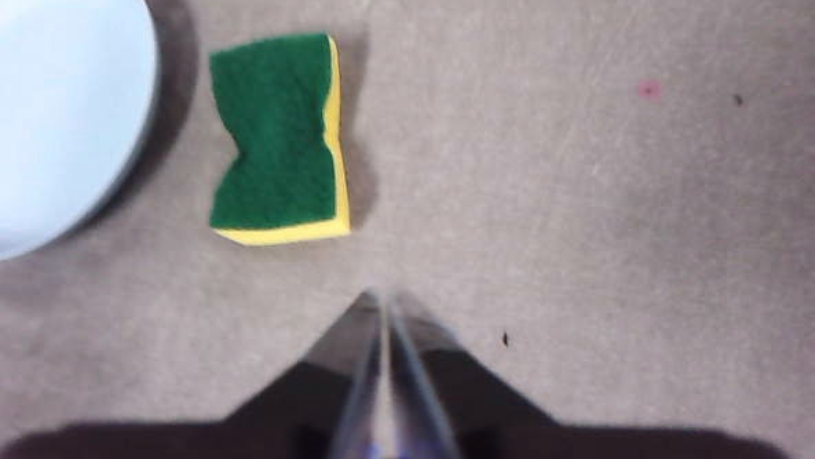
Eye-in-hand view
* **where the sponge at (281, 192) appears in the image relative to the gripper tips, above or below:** above
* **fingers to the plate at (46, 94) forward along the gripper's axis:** 27 cm
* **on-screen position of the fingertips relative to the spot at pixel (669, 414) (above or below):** above
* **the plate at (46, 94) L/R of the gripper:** left
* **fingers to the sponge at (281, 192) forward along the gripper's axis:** 16 cm
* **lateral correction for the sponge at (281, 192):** left
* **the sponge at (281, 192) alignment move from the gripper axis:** 5 cm left / 4 cm down
